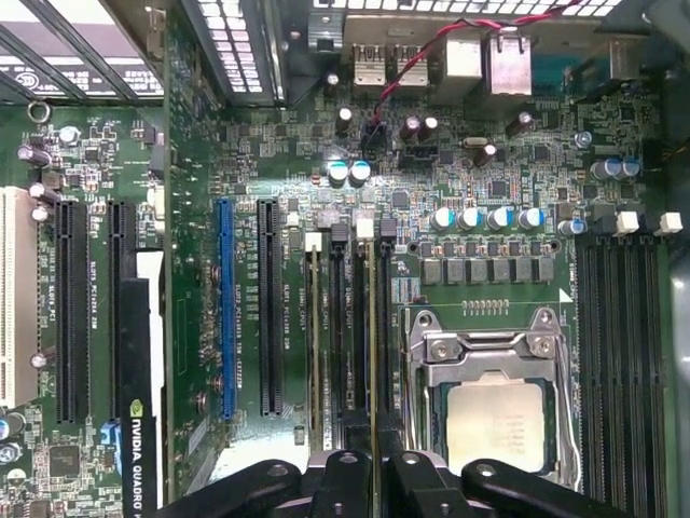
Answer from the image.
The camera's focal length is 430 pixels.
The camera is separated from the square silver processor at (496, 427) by 0.183 metres.
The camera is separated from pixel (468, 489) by 0.105 metres.
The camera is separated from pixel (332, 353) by 0.184 metres.
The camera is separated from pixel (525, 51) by 0.166 metres.
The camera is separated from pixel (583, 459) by 0.191 metres.
